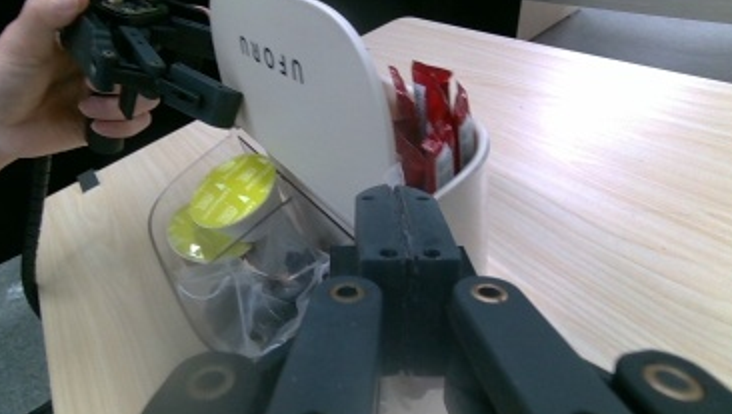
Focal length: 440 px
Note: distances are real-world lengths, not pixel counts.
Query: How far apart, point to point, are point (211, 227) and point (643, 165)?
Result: ~33.3 centimetres.
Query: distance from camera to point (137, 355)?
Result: ~31.2 centimetres.
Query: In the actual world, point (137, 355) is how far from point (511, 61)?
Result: ~49.2 centimetres.
